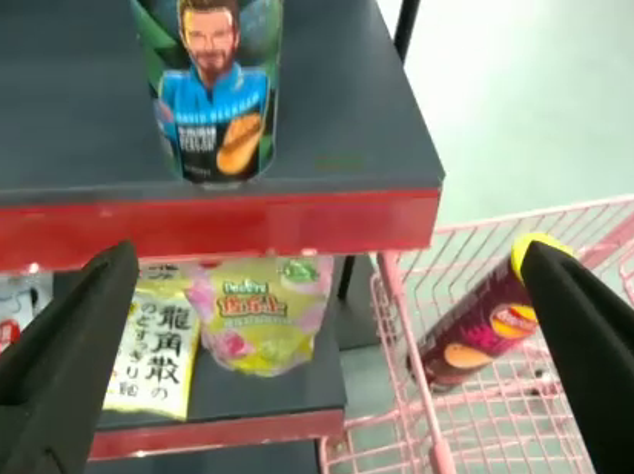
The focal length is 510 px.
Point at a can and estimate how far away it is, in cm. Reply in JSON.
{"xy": [209, 39], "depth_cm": 20.7}
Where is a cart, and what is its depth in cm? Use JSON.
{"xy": [499, 457], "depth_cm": 107.8}
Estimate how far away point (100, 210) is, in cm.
27.8
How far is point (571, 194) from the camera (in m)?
1.650
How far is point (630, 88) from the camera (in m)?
1.984
